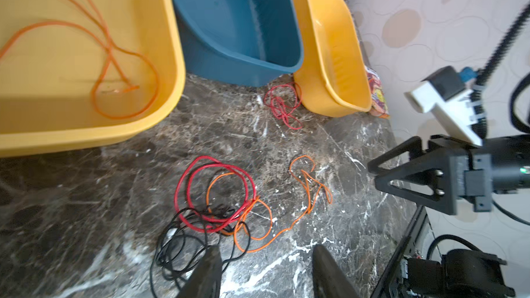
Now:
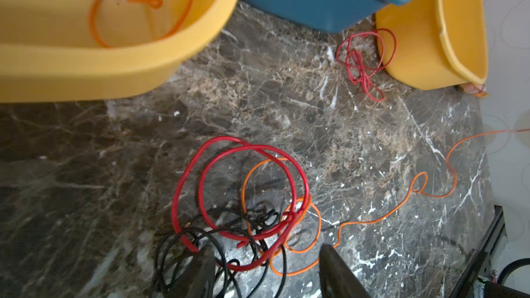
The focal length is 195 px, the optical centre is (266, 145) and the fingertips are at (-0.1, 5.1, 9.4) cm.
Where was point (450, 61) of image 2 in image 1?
[337, 100]
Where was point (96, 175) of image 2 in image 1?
[94, 195]
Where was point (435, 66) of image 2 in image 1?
[332, 103]
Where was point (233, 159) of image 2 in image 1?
[190, 178]
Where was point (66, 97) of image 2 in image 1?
[76, 147]
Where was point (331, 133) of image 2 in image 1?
[264, 154]
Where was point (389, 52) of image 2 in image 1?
[302, 95]
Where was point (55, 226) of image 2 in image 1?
[67, 230]
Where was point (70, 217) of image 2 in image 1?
[77, 223]
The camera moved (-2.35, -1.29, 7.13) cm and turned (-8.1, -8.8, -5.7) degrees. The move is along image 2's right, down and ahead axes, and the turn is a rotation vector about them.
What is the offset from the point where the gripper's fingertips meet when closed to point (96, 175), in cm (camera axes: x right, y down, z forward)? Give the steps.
In image 1: (94, 195)
Lens distortion: small
With the camera's turn undone = (94, 195) rotated by (8.1, 8.8, 5.7) degrees = (141, 149)
Shift in x = 141 - 96 = 45 px
Pixels from centre = 141 - 266 = -125 px
Depth = (focal length · move right - pixels from centre · move ahead) / shift = (195 · (-2.35) - (-125) · 7.13) / 45 = (-458.25 - (-891.25)) / 45 = 433 / 45 = 9.6 cm
Right of the camera = (x - centre x) · depth / focal length = (96 - 266) · 9.6 / 195 = -8.4 cm
Down from the camera = (y - centre y) · depth / focal length = (175 - 145) · 9.6 / 195 = 1.5 cm
Offset = (right, down, depth) - fingertips = (-8.4, 1.5, 9.6) - (-0.1, 5.1, 9.4) = (-8.3, -3.6, 0.2) cm
If I closed now, would that point be between the fingertips? no
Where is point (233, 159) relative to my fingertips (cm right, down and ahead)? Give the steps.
In image 1: (190, 178)
Lens distortion: small, but non-square pixels can throw off triangulation
Depth by eye ≈ 13.2 cm
Right of the camera = (x - centre x) · depth / focal length = (233 - 266) · 13.2 / 195 = -2.2 cm
Down from the camera = (y - centre y) · depth / focal length = (159 - 145) · 13.2 / 195 = 0.9 cm
Offset = (right, down, depth) - fingertips = (-2.2, 0.9, 13.2) - (-0.1, 5.1, 9.4) = (-2.1, -4.2, 3.8) cm
If I closed now, would that point be between the fingertips? no
